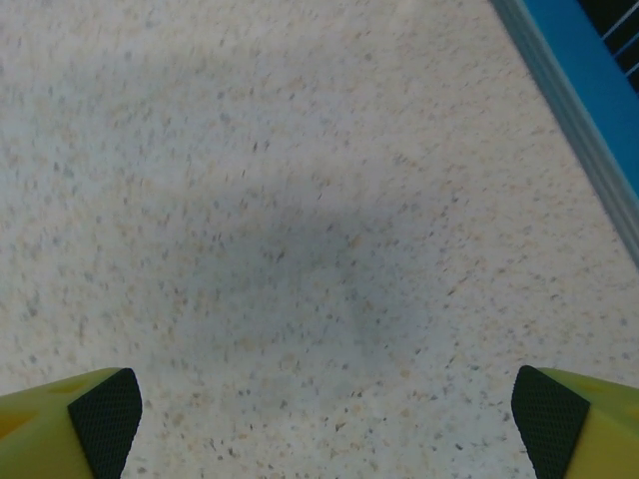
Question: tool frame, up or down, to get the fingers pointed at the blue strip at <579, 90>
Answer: Up.

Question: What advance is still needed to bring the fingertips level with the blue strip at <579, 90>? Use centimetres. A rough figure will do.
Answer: 22 cm.

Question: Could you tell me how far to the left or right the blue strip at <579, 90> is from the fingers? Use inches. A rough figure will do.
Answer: Right: 7 in.

